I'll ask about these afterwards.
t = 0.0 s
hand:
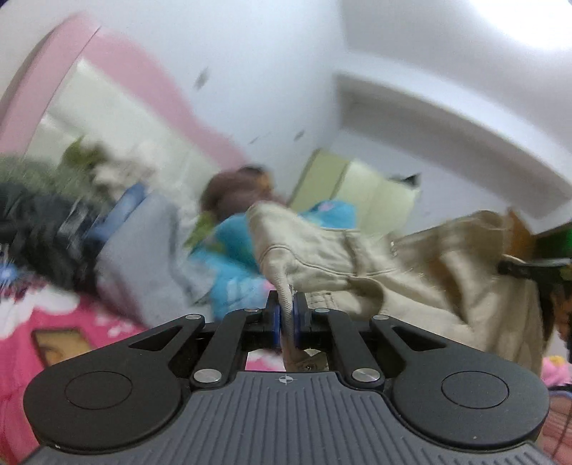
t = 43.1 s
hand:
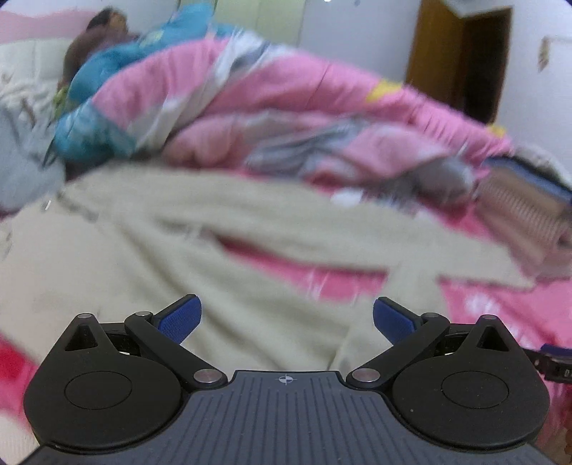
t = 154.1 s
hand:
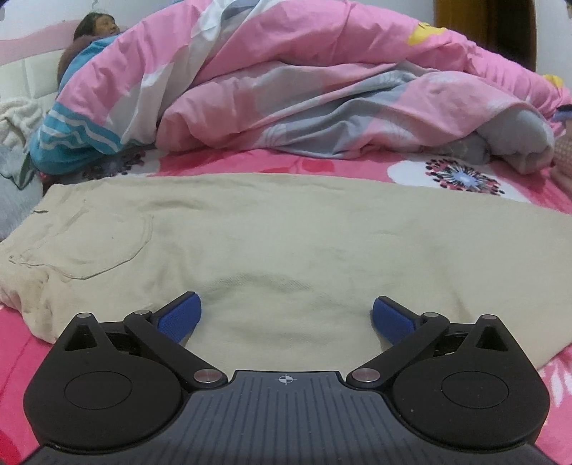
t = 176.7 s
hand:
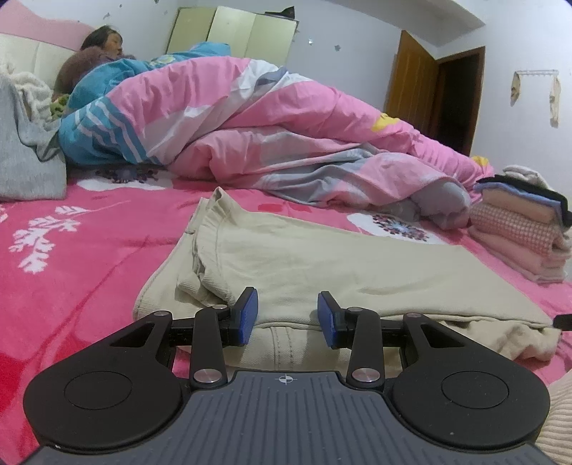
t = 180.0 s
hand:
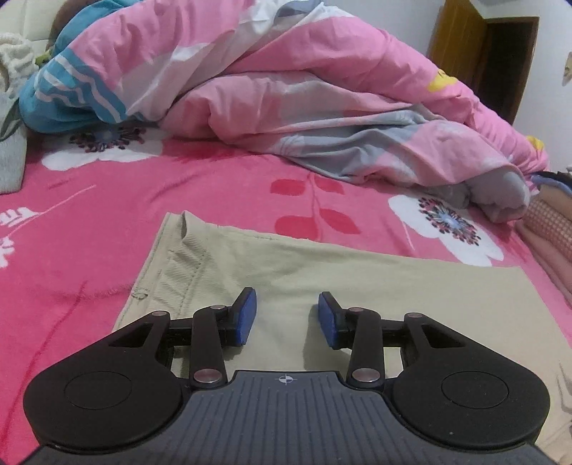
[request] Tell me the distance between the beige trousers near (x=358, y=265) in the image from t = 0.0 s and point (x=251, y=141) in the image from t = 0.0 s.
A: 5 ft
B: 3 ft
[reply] A
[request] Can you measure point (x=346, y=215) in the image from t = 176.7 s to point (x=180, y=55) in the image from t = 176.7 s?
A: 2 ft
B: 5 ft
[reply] A
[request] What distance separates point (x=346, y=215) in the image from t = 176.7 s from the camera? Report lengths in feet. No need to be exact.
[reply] 2 ft
